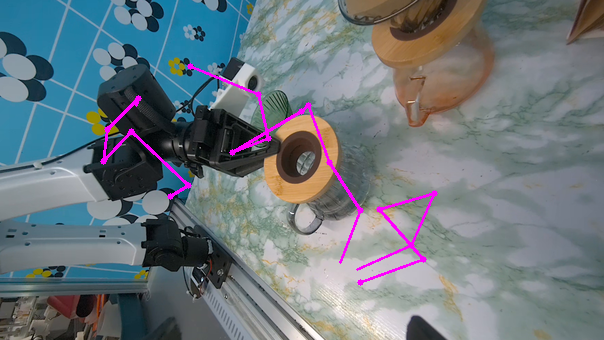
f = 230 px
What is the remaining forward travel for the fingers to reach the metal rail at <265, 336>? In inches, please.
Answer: ~7.3 inches
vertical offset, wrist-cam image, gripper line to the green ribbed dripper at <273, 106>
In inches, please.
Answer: up by 1.6 inches
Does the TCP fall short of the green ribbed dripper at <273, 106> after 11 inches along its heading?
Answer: yes
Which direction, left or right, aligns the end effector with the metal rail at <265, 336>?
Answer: left
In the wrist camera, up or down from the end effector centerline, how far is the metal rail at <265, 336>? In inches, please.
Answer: down by 11.2 inches
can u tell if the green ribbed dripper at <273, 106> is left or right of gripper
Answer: left
